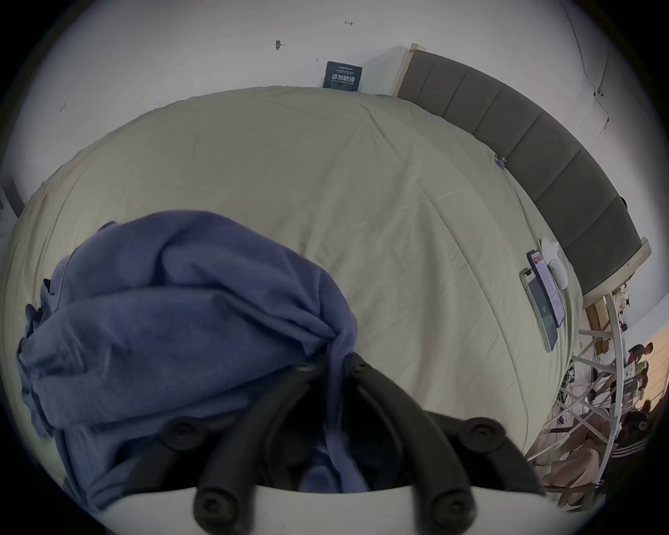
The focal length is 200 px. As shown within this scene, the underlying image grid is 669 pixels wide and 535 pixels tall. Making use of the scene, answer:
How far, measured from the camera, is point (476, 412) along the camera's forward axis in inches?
4.52

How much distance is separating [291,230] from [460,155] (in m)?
0.471

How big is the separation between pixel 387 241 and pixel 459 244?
0.104 metres

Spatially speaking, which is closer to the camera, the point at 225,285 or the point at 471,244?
the point at 225,285

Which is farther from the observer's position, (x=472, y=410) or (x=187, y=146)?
(x=187, y=146)

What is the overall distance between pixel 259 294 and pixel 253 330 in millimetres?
24

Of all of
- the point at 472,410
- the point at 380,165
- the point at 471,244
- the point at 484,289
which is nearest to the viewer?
the point at 472,410

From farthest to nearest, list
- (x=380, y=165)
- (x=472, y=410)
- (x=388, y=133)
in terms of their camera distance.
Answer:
(x=388, y=133)
(x=380, y=165)
(x=472, y=410)

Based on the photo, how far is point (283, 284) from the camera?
0.413 feet

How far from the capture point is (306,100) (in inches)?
14.89

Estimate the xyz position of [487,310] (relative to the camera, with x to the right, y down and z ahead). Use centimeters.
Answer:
(16.7, 4.6, 17.1)

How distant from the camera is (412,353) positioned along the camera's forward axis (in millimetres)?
133

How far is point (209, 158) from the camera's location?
0.193 meters

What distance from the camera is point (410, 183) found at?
0.243 metres

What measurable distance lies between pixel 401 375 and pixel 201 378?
0.137 meters

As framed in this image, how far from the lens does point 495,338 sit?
15.7 cm

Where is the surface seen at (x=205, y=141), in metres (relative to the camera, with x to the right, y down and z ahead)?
(-0.193, -0.189, 0.215)

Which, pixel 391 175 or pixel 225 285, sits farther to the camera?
pixel 391 175

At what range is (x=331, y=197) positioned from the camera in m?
0.193

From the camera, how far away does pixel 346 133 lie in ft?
0.934

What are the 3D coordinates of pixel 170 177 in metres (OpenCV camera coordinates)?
(-0.197, -0.109, 0.166)

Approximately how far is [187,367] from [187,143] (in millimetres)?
309

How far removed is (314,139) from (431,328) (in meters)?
0.288
